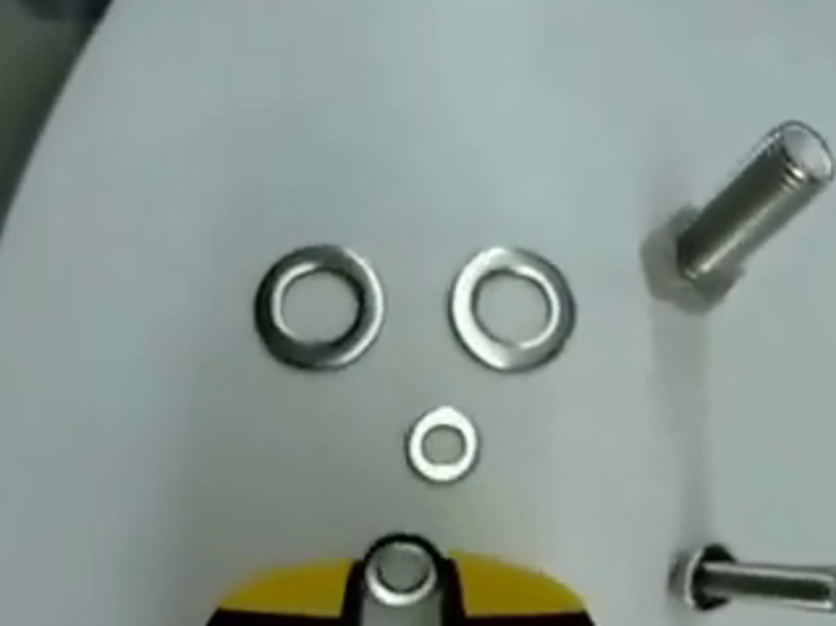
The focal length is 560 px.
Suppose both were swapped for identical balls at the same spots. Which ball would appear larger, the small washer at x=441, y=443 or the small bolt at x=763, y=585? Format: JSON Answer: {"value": "the small bolt"}
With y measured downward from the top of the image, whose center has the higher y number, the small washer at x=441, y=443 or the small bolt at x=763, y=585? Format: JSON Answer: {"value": "the small bolt"}
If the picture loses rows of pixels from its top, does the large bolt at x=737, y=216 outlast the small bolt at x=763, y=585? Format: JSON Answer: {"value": "no"}
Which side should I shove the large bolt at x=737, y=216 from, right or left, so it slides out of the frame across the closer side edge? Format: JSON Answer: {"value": "left"}
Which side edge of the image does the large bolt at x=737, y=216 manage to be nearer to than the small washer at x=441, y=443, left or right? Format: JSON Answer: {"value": "right"}
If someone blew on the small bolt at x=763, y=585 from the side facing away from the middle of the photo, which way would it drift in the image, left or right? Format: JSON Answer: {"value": "left"}
